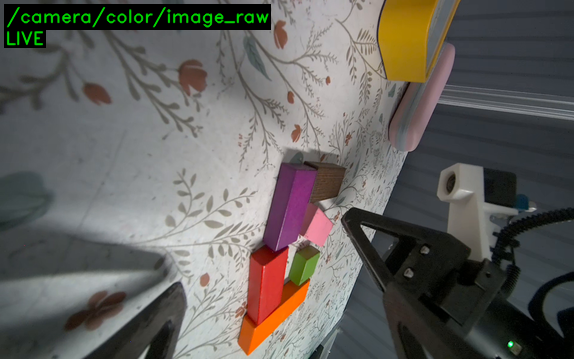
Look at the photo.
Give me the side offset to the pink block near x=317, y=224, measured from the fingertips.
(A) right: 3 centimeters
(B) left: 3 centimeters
(A)
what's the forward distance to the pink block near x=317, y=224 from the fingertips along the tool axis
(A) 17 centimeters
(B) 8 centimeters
(B)
